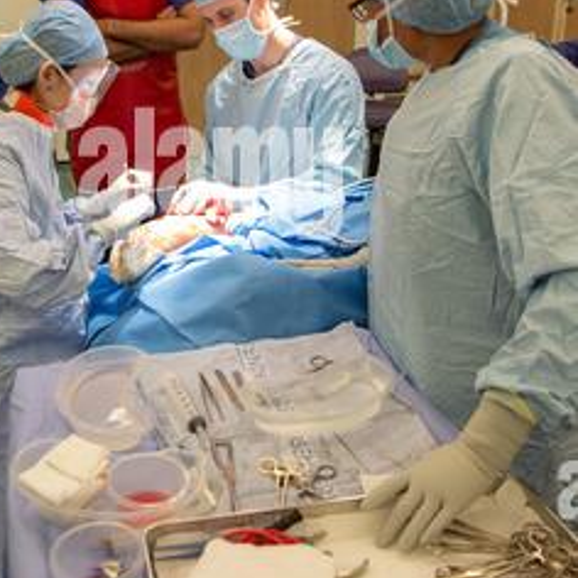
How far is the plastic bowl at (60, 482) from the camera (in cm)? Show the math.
Endpoints: (10, 477), (107, 477)
Actual span ≈ 11.5 cm
Apparent span = 107 - 10 = 97 px
Focal length ≈ 900 px
Distance from the camera = focal length * actual span / apparent span = 900 * 11.5 / 97 = 106.7 cm
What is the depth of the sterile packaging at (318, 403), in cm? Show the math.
Endpoints: (250, 405), (389, 390)
Actual span ≈ 20.5 cm
Apparent span = sqrt((389 - 250)^2 + (405 - 390)^2) = 140 px
Distance from the camera = focal length * actual span / apparent span = 900 * 20.5 / 140 = 131.8 cm
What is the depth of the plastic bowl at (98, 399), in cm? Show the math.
Endpoints: (111, 347), (111, 451)
Actual span ≈ 15.6 cm
Apparent span = 451 - 347 = 104 px
Distance from the camera = focal length * actual span / apparent span = 900 * 15.6 / 104 = 135.0 cm
